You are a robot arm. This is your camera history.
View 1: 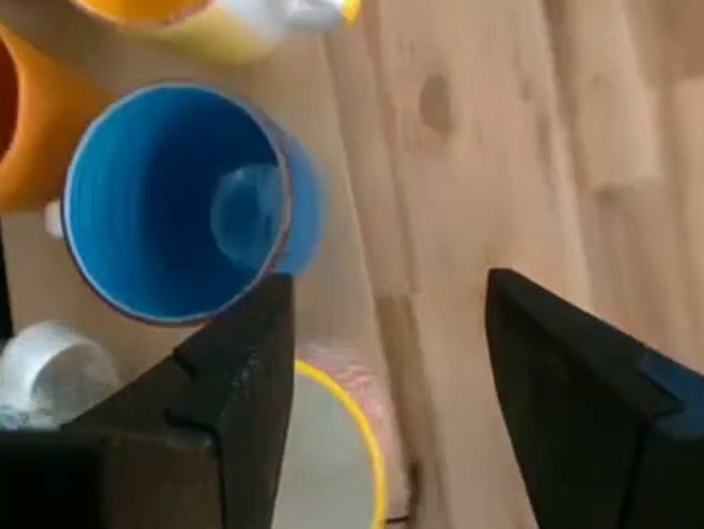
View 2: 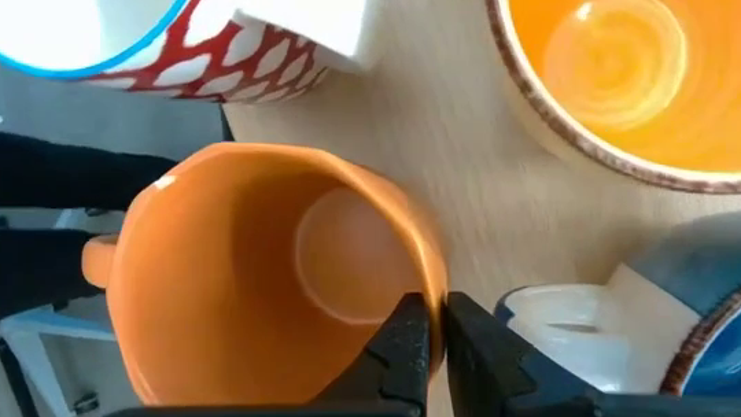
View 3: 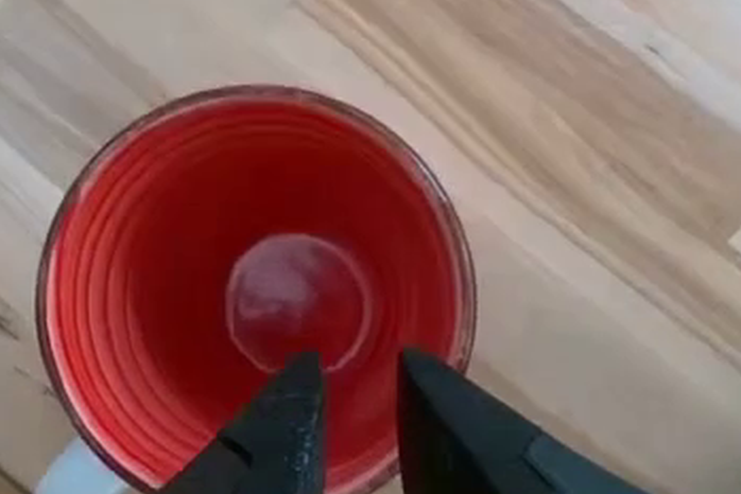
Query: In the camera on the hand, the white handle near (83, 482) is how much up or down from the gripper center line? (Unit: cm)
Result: Down 4.6 cm.
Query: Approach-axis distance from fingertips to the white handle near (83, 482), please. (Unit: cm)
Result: 3.1 cm.
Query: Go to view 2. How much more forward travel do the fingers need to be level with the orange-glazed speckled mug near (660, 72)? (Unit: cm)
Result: 7.4 cm.
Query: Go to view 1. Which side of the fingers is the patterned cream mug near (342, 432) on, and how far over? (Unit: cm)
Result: Left 0.8 cm.
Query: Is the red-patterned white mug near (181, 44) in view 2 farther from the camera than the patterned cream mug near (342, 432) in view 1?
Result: Nope.
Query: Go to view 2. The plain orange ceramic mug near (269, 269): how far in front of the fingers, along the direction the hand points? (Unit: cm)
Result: 4.6 cm.
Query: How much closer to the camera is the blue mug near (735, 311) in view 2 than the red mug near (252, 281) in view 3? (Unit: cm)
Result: 12.4 cm.
